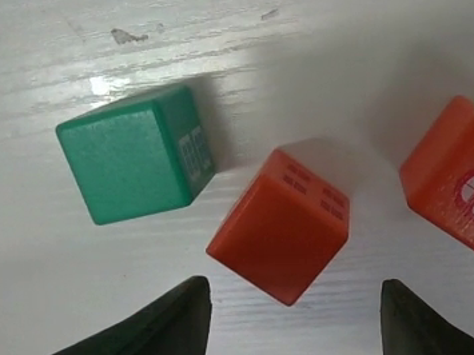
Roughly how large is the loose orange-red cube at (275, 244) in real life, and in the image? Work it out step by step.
Real size ≈ 3.7 cm
Edges: (250, 281), (321, 179)
Size in pixels = √((321 - 250)² + (281 - 179)²) = 124 px
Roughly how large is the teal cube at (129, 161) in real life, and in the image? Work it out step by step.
Real size ≈ 3.9 cm
Edges: (77, 179), (205, 135)
Size in pixels = √((205 - 77)² + (179 - 135)²) = 135 px
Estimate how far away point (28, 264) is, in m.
0.19
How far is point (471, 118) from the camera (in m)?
0.13
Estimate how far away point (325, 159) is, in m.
0.16
